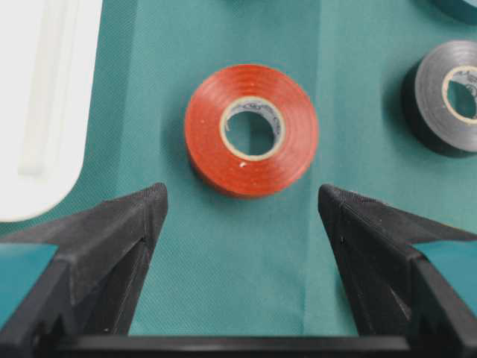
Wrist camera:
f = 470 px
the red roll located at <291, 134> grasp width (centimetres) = 7.4
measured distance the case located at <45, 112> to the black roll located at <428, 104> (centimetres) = 22.0
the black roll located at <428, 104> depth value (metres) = 0.280
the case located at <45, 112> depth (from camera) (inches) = 10.3
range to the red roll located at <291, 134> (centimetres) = 26.4
